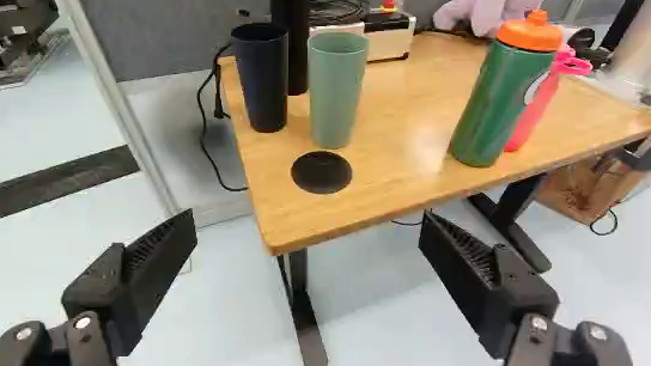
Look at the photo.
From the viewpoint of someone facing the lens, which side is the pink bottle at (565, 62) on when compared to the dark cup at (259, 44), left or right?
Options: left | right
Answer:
left
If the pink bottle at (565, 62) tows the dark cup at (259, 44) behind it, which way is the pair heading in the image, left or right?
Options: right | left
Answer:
right
